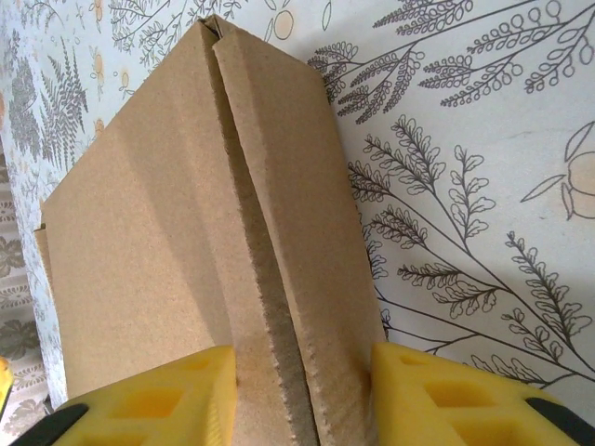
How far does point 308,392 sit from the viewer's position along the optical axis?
0.266 ft

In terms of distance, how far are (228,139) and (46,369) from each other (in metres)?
0.681

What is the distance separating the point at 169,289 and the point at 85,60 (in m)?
0.221

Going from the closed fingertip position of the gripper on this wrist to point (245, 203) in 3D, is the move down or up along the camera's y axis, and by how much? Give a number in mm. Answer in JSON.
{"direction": "up", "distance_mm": 40}

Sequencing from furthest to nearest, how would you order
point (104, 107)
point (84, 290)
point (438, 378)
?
1. point (104, 107)
2. point (84, 290)
3. point (438, 378)

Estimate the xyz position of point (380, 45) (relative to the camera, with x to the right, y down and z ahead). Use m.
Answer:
(0.022, -0.048, 0.098)

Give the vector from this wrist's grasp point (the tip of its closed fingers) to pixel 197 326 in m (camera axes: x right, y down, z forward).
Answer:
(-0.030, -0.006, 0.008)

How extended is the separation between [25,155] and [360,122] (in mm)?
471

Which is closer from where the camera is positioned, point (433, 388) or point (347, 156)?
point (433, 388)

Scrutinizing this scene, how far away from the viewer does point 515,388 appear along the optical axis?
0.216 ft

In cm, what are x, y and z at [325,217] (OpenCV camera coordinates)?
(0.7, -0.1, 9.4)

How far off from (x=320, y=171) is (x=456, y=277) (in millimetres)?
45

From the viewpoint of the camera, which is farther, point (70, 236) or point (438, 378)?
point (70, 236)

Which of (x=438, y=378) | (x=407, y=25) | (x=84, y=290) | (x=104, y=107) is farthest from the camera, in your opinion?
(x=104, y=107)

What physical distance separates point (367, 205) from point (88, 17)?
0.783 feet

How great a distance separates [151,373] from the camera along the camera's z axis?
0.244 feet

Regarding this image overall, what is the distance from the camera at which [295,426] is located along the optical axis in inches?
3.10

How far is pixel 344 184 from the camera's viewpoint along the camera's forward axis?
107 mm

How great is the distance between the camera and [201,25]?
0.275ft

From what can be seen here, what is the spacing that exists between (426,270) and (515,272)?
2.2 centimetres

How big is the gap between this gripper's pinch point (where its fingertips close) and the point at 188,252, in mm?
43

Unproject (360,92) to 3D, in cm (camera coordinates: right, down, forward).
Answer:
(1.7, -3.8, 10.5)

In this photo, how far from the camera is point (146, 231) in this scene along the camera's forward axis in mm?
117

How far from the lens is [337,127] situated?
0.368 feet

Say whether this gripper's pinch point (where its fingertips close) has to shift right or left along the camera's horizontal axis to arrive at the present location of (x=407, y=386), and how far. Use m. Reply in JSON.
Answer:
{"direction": "right", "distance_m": 0.019}

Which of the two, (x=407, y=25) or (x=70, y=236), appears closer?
(x=407, y=25)

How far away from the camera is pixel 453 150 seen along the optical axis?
0.089m
